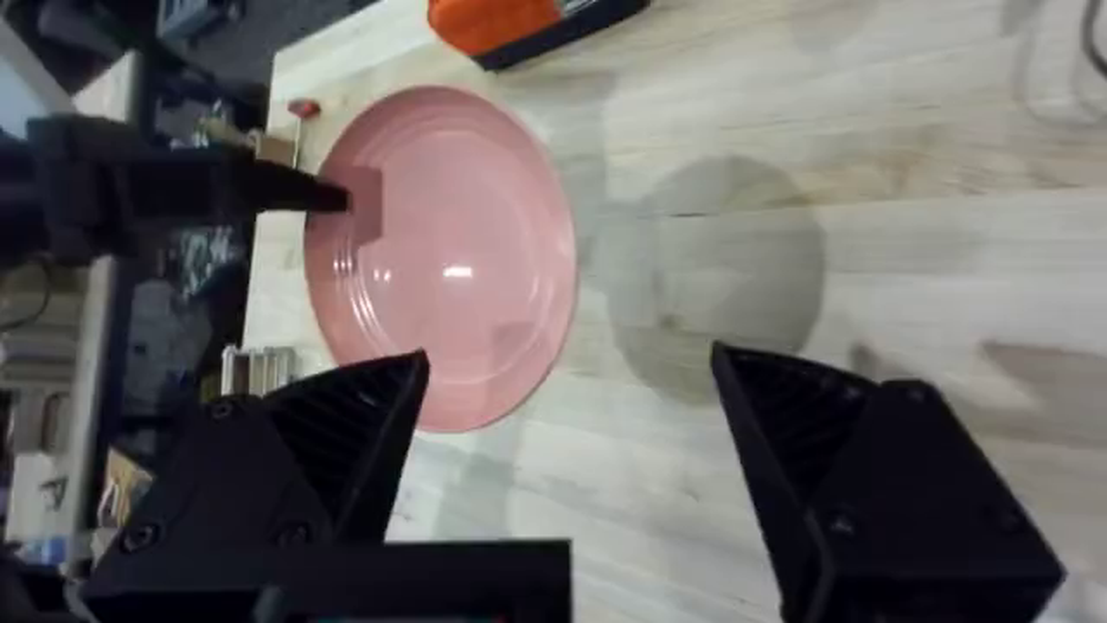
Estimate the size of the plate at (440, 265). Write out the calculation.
Physical span ~ 16.5 cm
Opposite edges: (440, 87), (440, 430)
Apparent span = 430 - 87 = 343 px
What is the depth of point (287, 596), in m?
0.105
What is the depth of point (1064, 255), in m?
0.340
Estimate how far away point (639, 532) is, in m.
0.502
